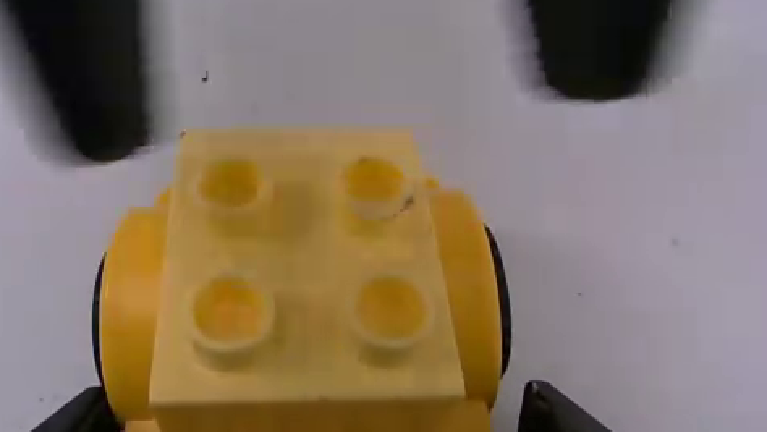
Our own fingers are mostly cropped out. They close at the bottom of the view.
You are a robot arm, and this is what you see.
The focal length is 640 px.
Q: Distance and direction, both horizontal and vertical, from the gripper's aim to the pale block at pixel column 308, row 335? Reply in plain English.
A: Lining the jaws up with the pale block at pixel column 308, row 335 requires a translation of 0.0 in to the left and 1.0 in up.
